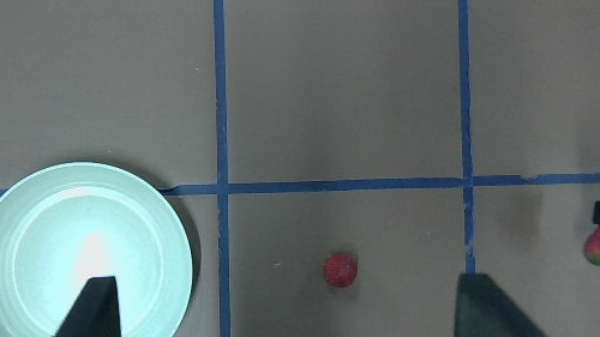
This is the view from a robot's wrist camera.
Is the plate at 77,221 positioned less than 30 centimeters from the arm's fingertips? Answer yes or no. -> No
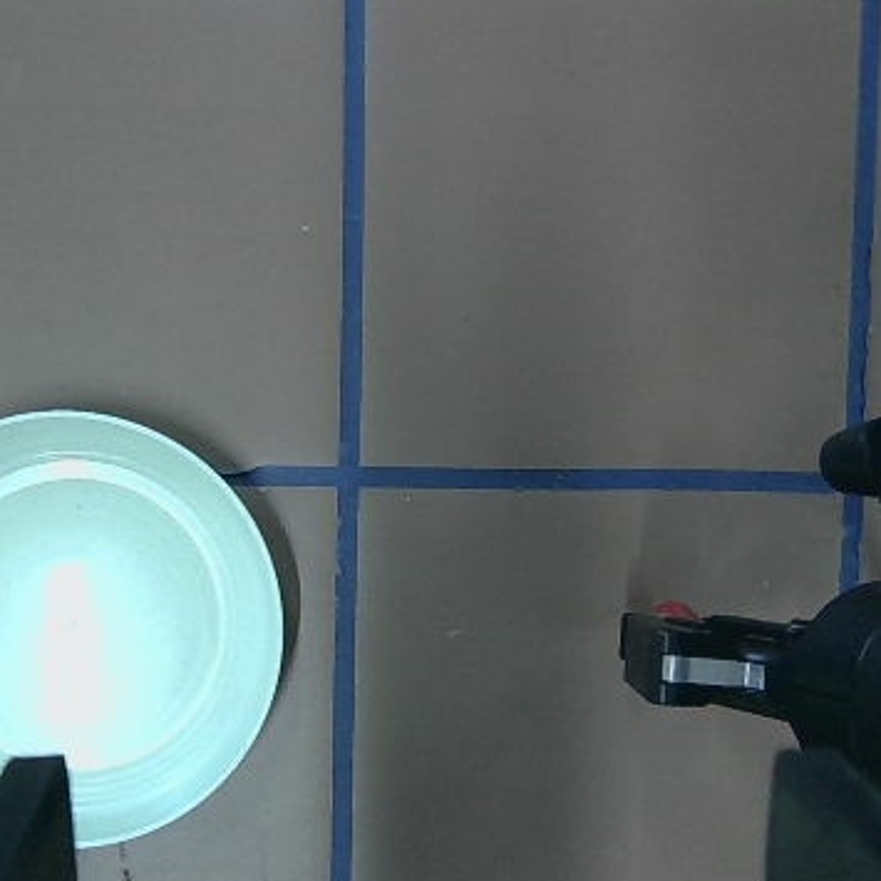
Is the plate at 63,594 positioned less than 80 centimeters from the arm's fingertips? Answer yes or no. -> Yes
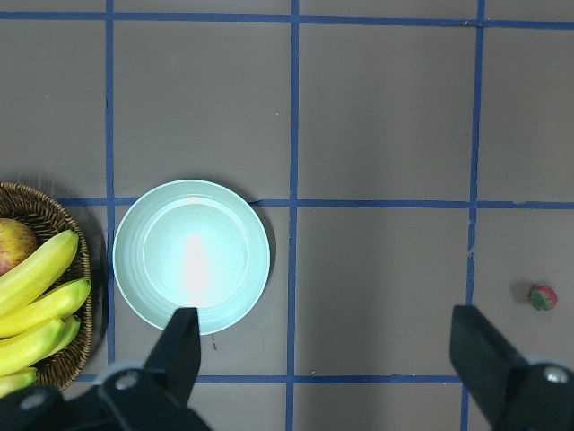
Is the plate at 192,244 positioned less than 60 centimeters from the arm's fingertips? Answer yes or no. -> Yes
